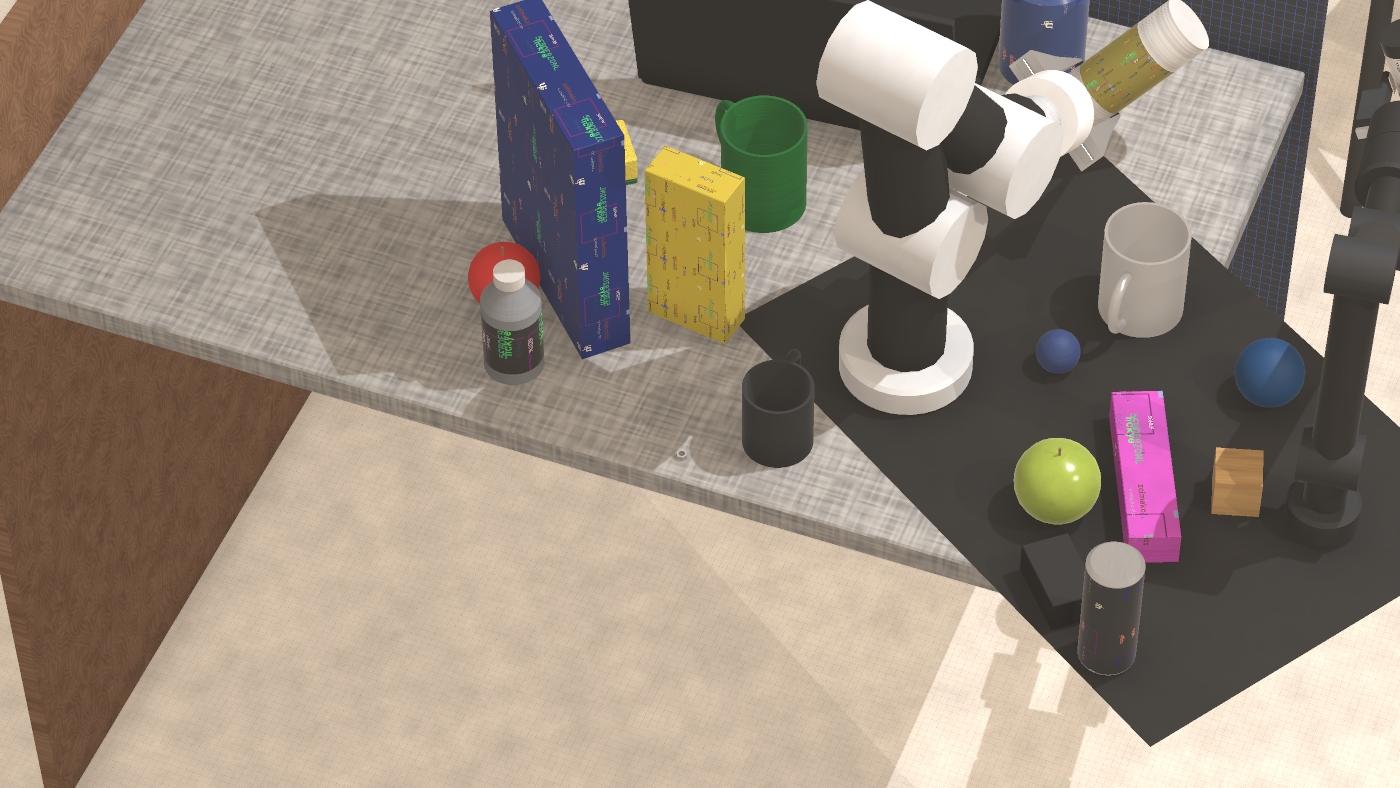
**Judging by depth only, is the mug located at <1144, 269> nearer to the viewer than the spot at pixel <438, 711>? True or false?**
True

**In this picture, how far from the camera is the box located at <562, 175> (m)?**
4.01

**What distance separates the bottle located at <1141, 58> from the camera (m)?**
4.19

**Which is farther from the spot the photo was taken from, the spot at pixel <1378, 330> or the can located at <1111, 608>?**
spot at pixel <1378, 330>

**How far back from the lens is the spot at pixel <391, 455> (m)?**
5.25

